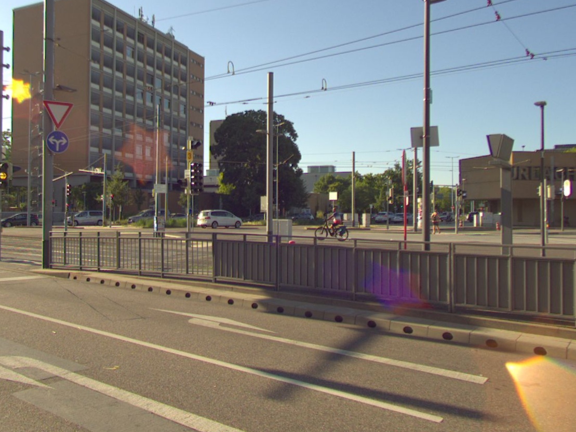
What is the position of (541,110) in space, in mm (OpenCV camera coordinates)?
(7421, -3090, 16841)

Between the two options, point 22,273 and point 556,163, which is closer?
point 22,273

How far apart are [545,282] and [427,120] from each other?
2.59m

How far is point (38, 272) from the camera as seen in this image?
473 inches

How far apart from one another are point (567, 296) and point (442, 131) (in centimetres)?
270

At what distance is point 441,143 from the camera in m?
8.15

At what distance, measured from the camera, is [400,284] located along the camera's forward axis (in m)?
8.05

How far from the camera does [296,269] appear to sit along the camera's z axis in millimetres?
9012

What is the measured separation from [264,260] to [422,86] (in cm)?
377

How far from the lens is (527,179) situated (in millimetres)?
57310

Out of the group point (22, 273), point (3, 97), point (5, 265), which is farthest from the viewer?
point (3, 97)

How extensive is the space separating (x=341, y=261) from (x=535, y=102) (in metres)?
11.0

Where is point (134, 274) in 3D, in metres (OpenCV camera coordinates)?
(-3.42, 1.28, 11.26)

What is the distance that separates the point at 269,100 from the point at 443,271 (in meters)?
15.4

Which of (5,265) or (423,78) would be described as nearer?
(423,78)

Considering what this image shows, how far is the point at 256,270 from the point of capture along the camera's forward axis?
937 centimetres

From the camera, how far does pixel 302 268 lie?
29.3 feet

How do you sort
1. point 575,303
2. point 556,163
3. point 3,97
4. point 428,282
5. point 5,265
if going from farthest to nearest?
1. point 556,163
2. point 3,97
3. point 5,265
4. point 428,282
5. point 575,303

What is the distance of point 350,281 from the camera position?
8.45 meters

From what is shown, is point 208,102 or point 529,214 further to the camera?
point 529,214

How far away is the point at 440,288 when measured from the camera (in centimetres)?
779

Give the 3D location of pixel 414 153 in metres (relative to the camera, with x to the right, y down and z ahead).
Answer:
(9.13, -4.52, 40.43)

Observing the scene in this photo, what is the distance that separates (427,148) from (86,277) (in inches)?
291
